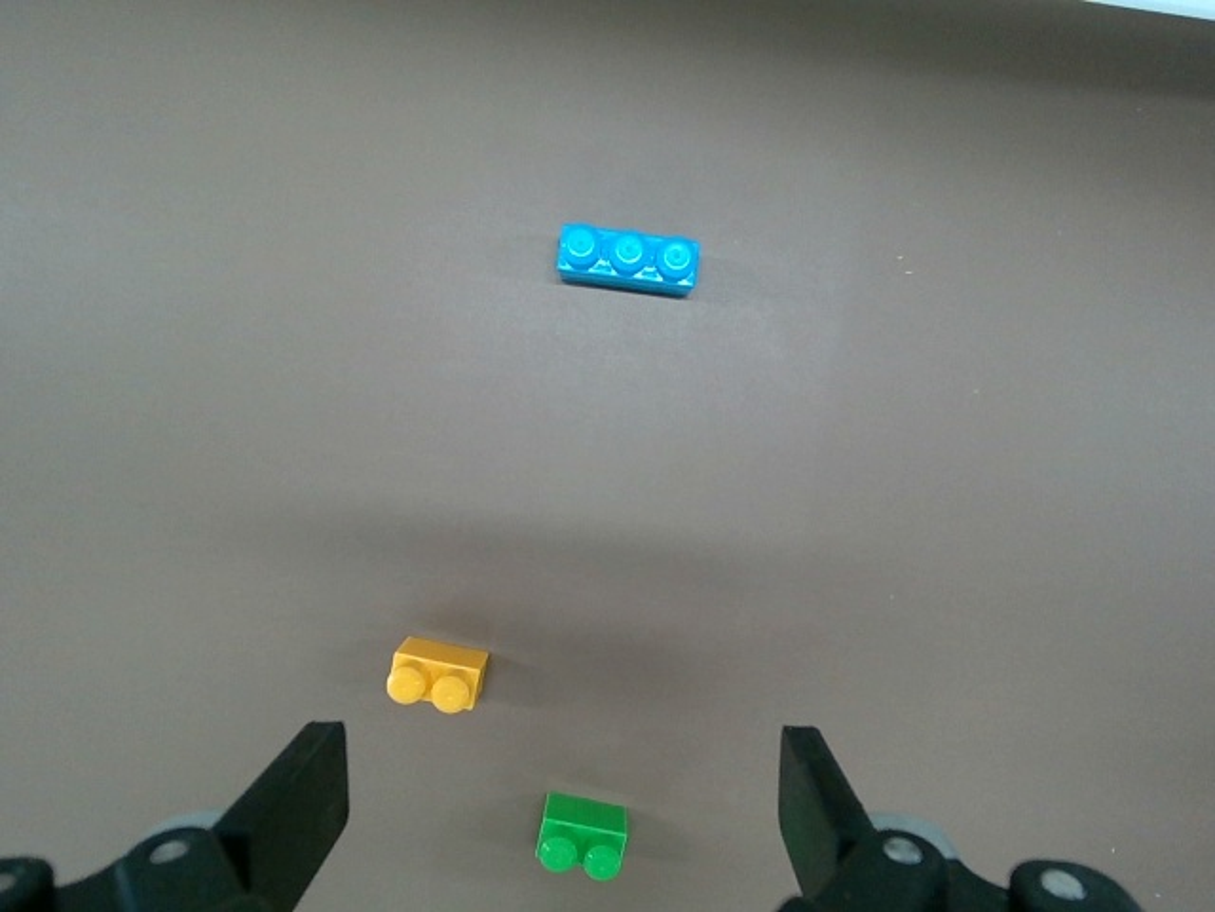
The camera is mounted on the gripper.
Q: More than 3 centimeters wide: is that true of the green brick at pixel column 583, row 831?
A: yes
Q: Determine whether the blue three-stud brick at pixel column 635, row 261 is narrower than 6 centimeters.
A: yes
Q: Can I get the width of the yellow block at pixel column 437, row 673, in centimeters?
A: That'd be about 6.2 centimeters.
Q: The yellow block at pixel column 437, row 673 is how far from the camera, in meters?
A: Its depth is about 0.517 meters.
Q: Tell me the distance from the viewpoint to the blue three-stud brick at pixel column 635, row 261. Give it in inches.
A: Roughly 19.2 inches.
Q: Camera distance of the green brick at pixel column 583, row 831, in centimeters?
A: About 53.0 centimeters.
